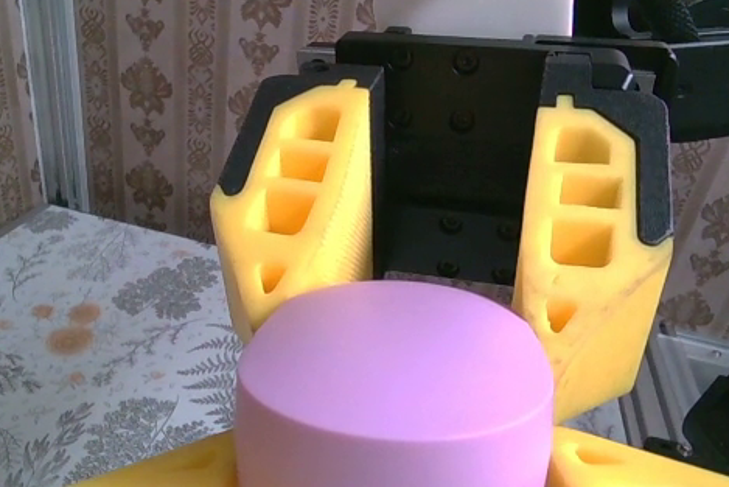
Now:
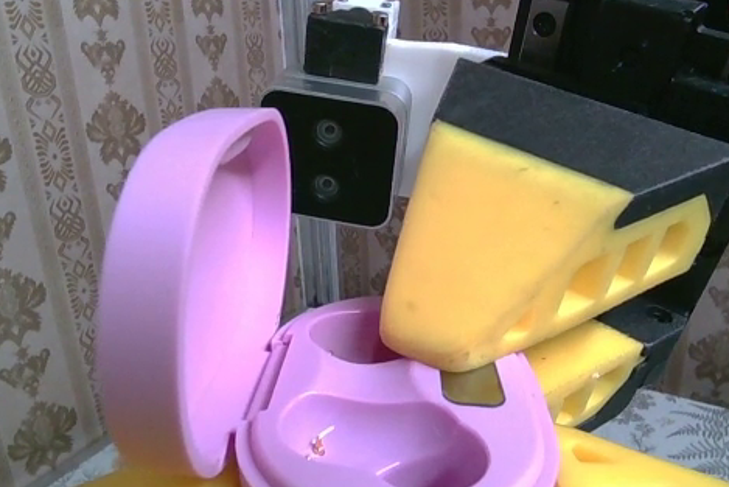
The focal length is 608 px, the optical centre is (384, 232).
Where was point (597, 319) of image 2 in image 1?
hidden
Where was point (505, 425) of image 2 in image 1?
moved
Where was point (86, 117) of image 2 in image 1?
out of view
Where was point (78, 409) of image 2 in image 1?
out of view
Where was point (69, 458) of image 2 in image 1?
out of view
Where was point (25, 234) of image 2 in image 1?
out of view
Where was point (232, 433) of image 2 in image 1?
moved
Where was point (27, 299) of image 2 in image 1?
out of view
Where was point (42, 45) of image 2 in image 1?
out of view
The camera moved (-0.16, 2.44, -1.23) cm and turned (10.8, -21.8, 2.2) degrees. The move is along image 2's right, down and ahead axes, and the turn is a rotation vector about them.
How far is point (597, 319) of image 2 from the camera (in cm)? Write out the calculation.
Match in image 1: hidden, so can't triangulate
Estimated depth ≈ 13.5 cm
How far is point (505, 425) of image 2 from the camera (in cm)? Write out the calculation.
Match in image 1: it moved, so can't triangulate
Estimated depth ≈ 7.3 cm
